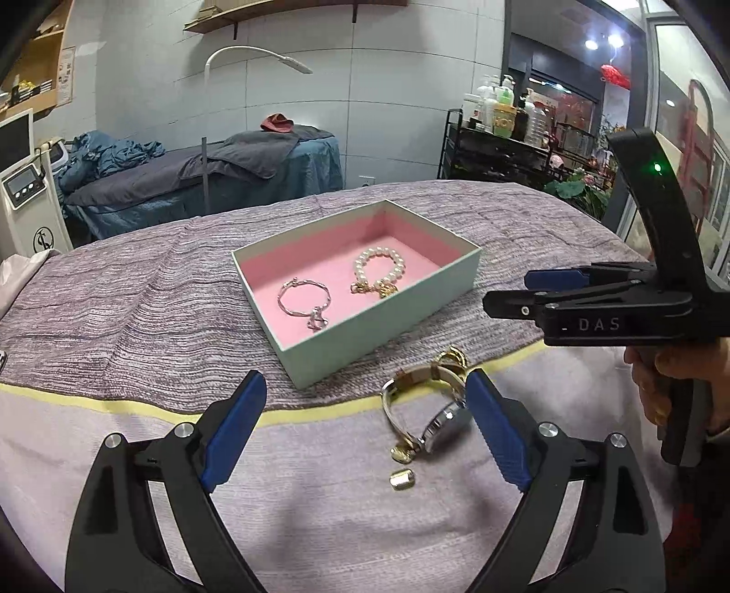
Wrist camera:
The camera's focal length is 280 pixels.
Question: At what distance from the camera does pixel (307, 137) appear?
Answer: about 0.91 metres

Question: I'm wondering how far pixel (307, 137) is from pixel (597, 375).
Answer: about 1.07 metres

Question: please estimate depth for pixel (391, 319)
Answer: about 0.21 metres

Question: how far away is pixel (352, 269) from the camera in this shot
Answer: about 0.31 metres

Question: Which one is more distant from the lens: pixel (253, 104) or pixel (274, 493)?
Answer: pixel (253, 104)

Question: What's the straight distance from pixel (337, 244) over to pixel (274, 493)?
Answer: about 0.27 metres

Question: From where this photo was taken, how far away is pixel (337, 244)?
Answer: about 0.33 metres

